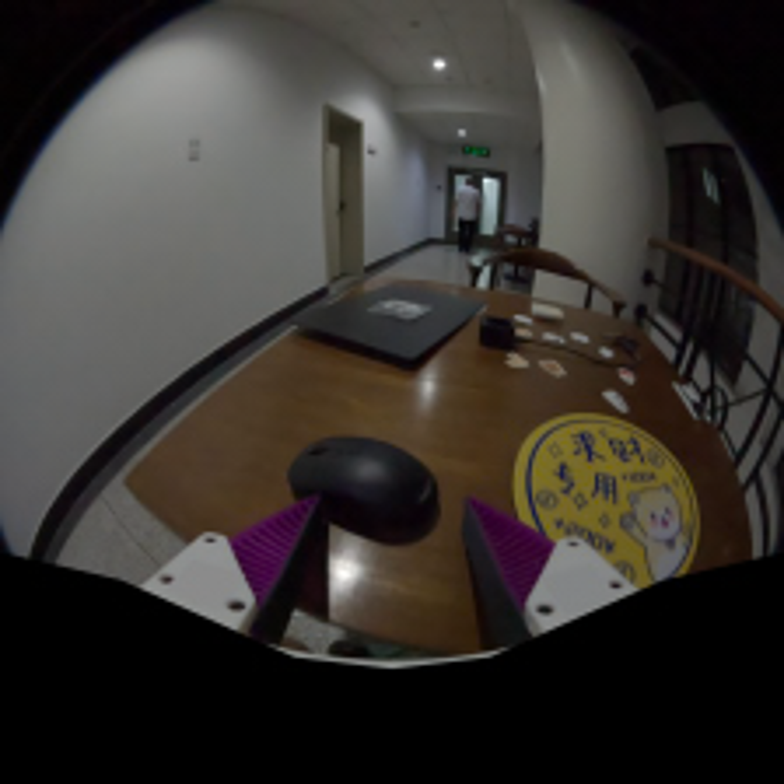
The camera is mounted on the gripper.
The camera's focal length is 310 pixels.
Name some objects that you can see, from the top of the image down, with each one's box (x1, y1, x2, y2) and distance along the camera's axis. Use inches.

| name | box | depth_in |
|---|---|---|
| wooden chair | [494, 220, 539, 284] | 159.4 |
| wooden chair | [483, 248, 626, 318] | 45.6 |
| black laptop | [294, 284, 486, 364] | 18.2 |
| small black box | [480, 315, 514, 350] | 16.3 |
| small white sticker | [602, 388, 630, 413] | 12.7 |
| round yellow mouse pad | [514, 413, 700, 588] | 8.4 |
| black computer mouse | [287, 438, 438, 542] | 7.0 |

